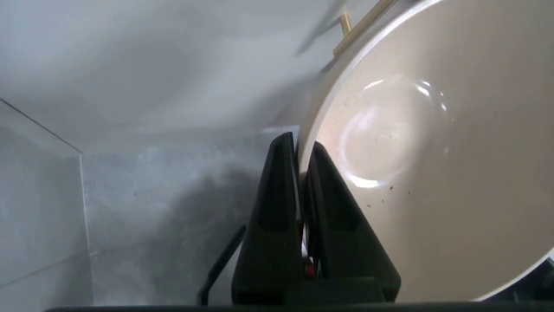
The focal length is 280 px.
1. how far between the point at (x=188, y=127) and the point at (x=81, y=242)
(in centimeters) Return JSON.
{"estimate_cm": 40.3}
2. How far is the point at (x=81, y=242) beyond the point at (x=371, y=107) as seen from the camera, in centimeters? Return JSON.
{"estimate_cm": 46.5}
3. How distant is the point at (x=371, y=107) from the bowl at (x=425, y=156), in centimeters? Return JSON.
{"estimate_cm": 5.7}
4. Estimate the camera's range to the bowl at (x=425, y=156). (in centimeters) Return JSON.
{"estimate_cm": 19.5}
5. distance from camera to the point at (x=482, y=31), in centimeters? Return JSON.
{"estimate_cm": 15.2}
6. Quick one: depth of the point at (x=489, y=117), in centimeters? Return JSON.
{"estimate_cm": 17.8}
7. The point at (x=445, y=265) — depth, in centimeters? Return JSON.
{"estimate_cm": 16.7}
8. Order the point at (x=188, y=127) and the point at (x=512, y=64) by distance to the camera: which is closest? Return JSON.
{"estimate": "point at (x=512, y=64)"}
